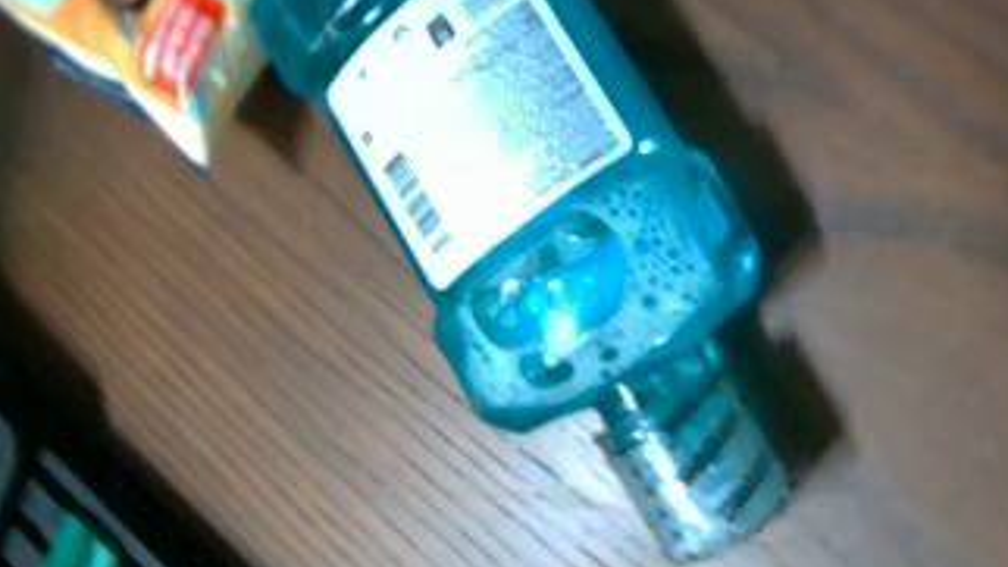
Determine the physical width of the white label. Answer in m. Digits only.

0.055

What's the depth of the bottle in this frame (m)? Digits only.

0.207

The white label at column 474, row 111 and the bottle at column 577, row 245: distance (m)? Digits only.

0.038

